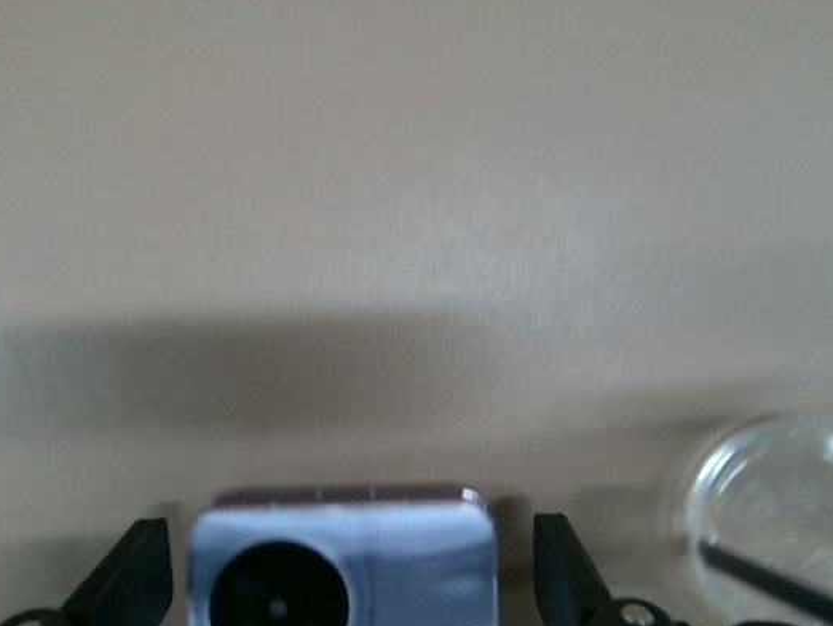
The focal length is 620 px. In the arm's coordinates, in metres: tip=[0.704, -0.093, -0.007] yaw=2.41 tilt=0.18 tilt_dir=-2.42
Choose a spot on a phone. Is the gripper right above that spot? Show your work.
Phone: at (342, 588)
Spot straight below the gripper: (352, 527)
Gap right in the image ≈ -0.002 m
Gap up in the image ≈ -0.008 m
Image right, in the arm's axes = (cos(yaw), sin(yaw)) = (cos(2.41), sin(2.41)) = (-0.744, 0.668)
Image up, in the arm's axes = (-sin(yaw), cos(yaw)) = (-0.668, -0.744)
Move = gap right × image right + gap up × image up = -0.002 × (-0.744, 0.668) + (-0.008) × (-0.668, -0.744) = (0.007, 0.005) m
Goal = tip + move = (0.704, -0.093) + (0.007, 0.005) = (0.711, -0.088) m
Length of the move = √(0.007² + 0.005²) = 0.009 m
Lined up (within 0.02 m)? 0.009 < 0.02, so yes
